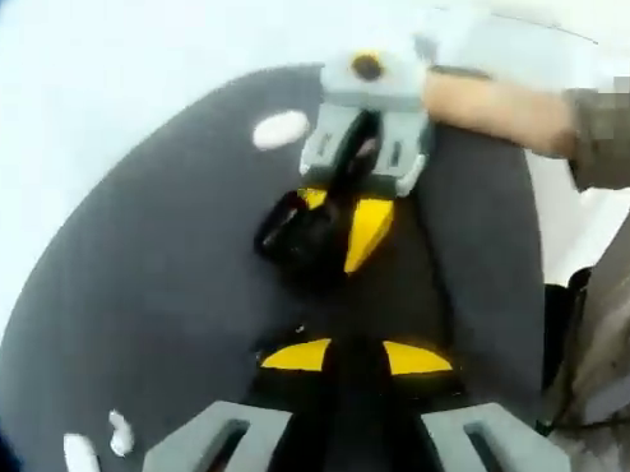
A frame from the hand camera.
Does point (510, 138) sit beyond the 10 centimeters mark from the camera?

yes

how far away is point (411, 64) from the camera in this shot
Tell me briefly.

About 15.2 centimeters from the camera.

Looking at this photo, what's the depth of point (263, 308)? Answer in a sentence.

I'd say 17.0 centimeters.

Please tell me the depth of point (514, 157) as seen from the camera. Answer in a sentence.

The camera is 21.8 centimeters from point (514, 157).

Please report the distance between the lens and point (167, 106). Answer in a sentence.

I'd estimate 53.3 centimeters.

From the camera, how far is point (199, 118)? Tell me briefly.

47.0 centimeters.

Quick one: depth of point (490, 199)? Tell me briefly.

Around 18.8 centimeters.

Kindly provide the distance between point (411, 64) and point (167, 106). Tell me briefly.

Just about 60.7 centimeters.

